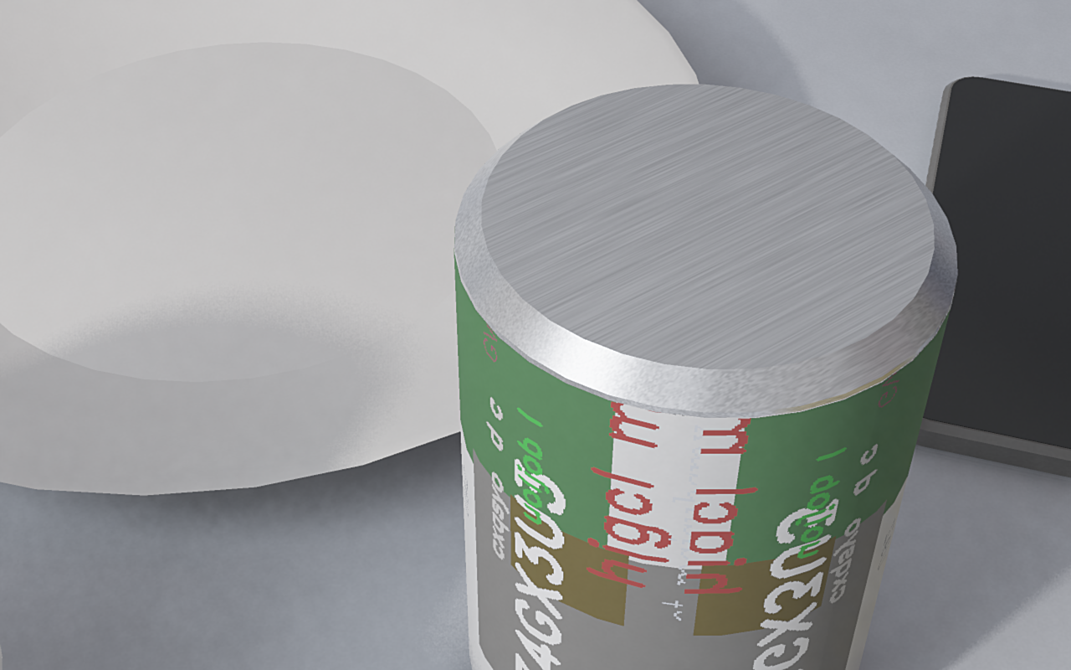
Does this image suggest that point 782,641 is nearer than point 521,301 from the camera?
No

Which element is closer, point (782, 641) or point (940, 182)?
point (782, 641)

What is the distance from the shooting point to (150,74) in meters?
0.44

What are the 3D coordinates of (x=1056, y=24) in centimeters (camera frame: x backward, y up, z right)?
(-47.1, 9.4, 15.7)

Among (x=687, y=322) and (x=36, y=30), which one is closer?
(x=687, y=322)

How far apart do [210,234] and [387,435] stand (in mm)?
102

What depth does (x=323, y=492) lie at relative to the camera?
33.4 cm

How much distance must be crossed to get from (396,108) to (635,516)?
233 millimetres

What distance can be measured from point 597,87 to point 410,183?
0.188 ft

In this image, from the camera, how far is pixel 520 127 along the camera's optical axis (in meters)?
0.42

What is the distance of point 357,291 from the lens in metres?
0.38

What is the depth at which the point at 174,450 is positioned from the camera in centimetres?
31.9

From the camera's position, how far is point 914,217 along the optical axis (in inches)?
8.98

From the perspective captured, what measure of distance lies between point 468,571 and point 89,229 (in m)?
0.17

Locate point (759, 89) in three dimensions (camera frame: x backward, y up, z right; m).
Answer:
(-0.445, 0.070, 0.064)

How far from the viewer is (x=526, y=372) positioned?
0.703 ft

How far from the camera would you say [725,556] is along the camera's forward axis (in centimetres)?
22.5
